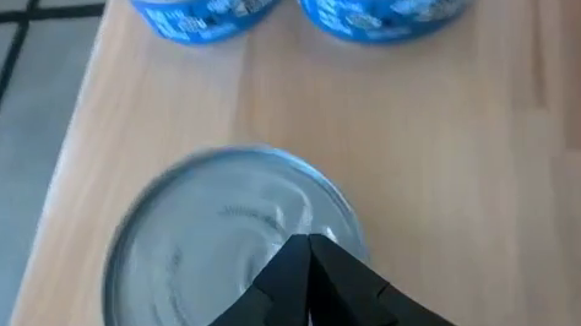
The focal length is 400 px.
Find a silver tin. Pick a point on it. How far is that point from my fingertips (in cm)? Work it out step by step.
Where the fingertips would meet: pixel (311, 254), depth ~ 11.0 cm
Silver tin: pixel (229, 249), depth ~ 14.9 cm
Forward = object depth - fingertip depth = 14.9 - 11.0 = 3.9 cm
Right of the fingertips ~ -2.7 cm
Down from the fingertips ~ 0.5 cm
Straight-line distance = sqrt(forward**2 + right**2 + down**2) = sqrt(3.9**2 + (-2.7)**2 + 0.5**2) = 4.8 cm
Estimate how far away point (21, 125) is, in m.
1.429
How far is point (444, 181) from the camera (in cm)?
14.5
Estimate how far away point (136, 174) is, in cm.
17.9
